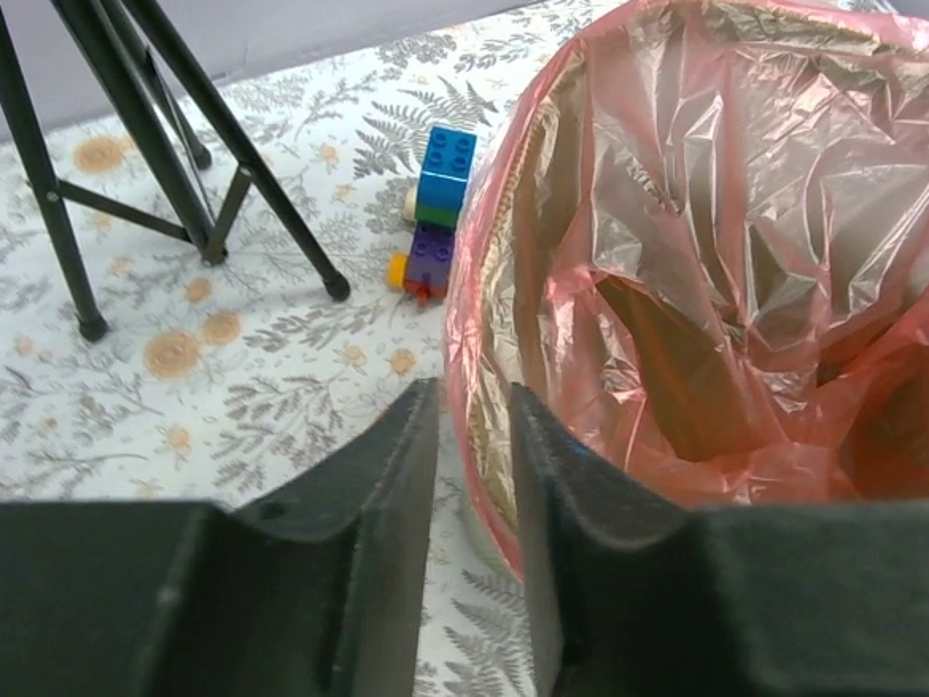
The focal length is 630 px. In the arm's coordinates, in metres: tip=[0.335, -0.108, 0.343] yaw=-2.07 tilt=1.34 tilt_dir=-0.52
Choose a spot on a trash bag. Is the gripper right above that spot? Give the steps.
Trash bag: pixel (730, 236)
Going straight down, the gripper lands at: (465, 421)
Error right in the image ~ 0.091 m
Error up in the image ~ 0.071 m
Image right, in the arm's axes = (cos(yaw), sin(yaw)) = (cos(-2.07), sin(-2.07)) = (-0.479, -0.878)
Image up, in the arm's axes = (-sin(yaw), cos(yaw)) = (0.878, -0.479)
Move = error right * image right + error up * image up = 0.091 * (-0.479, -0.878) + 0.071 * (0.878, -0.479) = (0.019, -0.114) m
Target = tip + move = (0.335, -0.108) + (0.019, -0.114) = (0.354, -0.222) m
Length of the move = sqrt(0.019**2 + (-0.114)**2) = 0.116 m
Lined up (within 0.02 m)? 0.116 >= 0.02, so no
